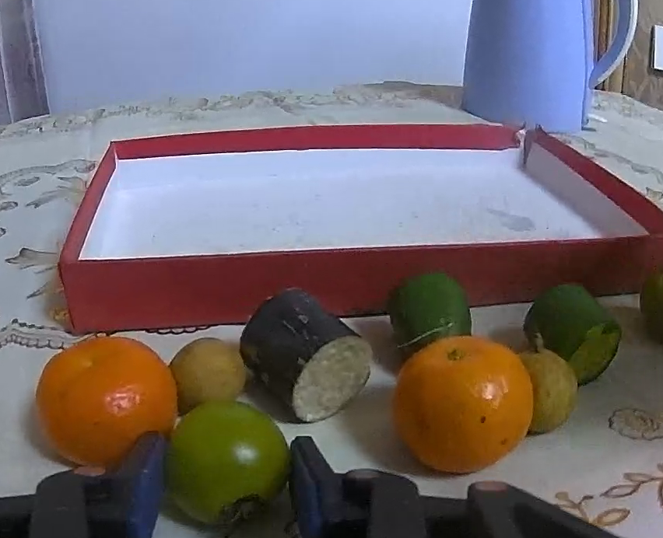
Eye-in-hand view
Q: From the camera, how far is the spot at (8,100)?
A: 1166 millimeters.
Q: Find the real distance, not the image one, between the spot at (650,72) and the shiny green fruit at (227,462).
A: 1178 millimeters.
Q: Which is more close to camera, the shiny green fruit at (227,462) or the spot at (413,81)?
A: The shiny green fruit at (227,462).
Q: Distance between the spot at (606,495) and the spot at (268,200) please
A: 265 millimeters.
Q: What's the z-distance of the spot at (650,72) from the camera?
A: 989 millimeters.
